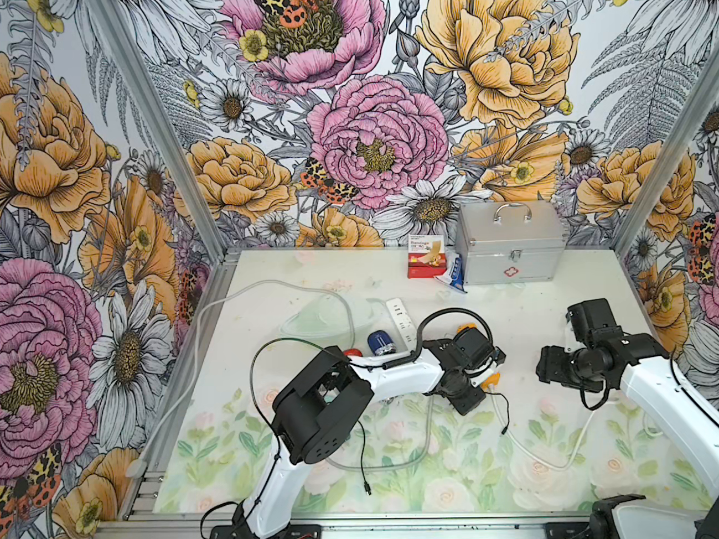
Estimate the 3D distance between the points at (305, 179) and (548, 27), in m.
0.646
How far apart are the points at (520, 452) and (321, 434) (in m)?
0.507
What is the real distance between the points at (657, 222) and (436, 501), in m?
0.883
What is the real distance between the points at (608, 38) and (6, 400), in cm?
121.0
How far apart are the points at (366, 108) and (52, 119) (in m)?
0.568
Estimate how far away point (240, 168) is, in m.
1.066
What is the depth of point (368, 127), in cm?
98.1
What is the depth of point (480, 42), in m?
0.848
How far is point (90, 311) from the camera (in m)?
0.764
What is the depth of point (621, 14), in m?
0.809
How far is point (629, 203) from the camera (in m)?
1.158
